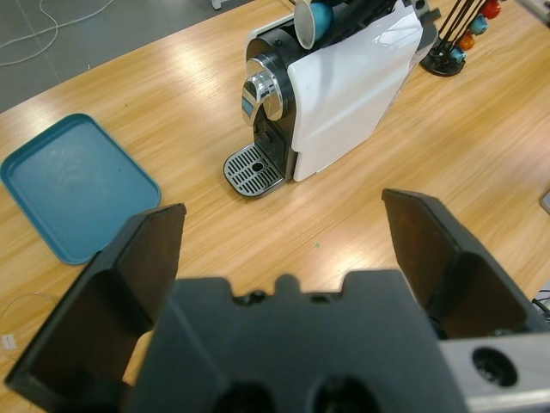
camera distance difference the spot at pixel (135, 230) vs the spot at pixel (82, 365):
2.0 cm
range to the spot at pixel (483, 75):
55.0 cm
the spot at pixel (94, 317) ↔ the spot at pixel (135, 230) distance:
2.8 cm
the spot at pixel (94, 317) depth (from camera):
6.6 cm
